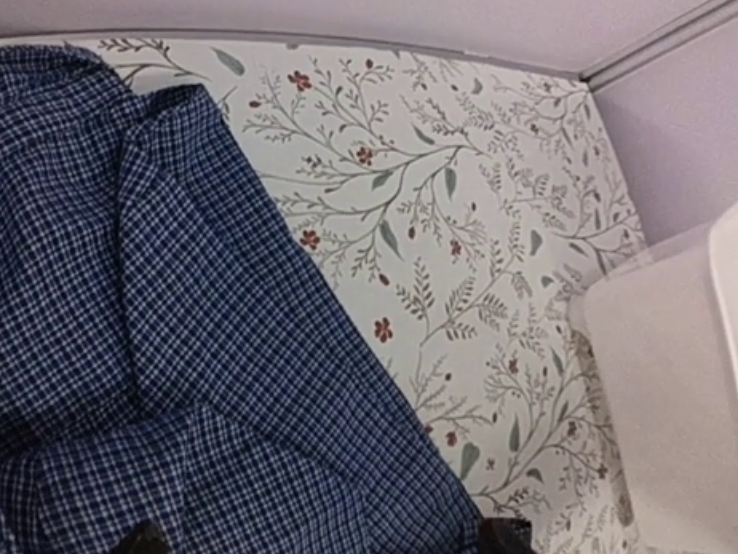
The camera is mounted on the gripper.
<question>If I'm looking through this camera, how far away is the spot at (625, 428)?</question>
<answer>~490 mm</answer>
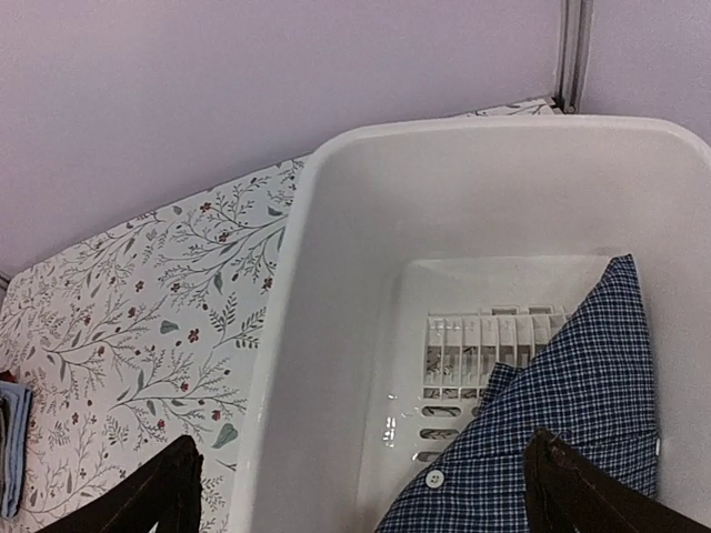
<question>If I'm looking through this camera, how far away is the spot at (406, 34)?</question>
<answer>~382 mm</answer>
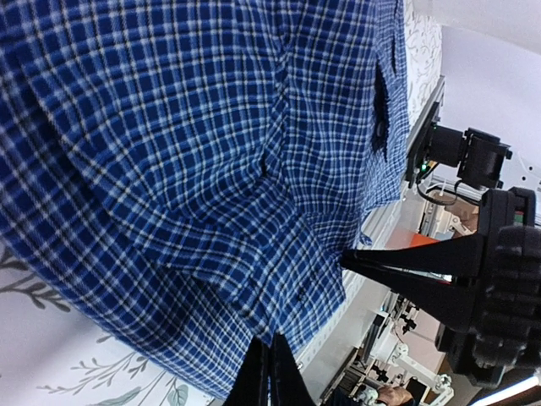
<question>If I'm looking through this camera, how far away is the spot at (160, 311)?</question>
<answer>~84 mm</answer>
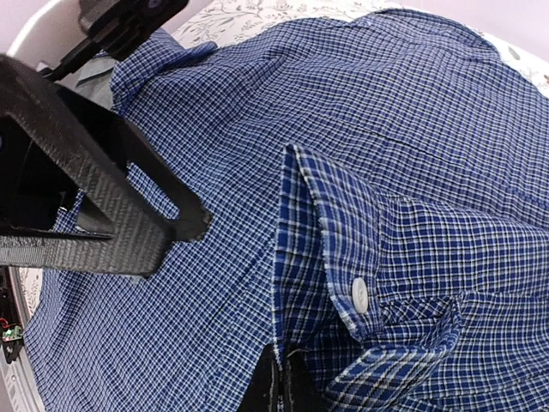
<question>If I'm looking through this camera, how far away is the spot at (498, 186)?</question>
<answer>~193 mm</answer>
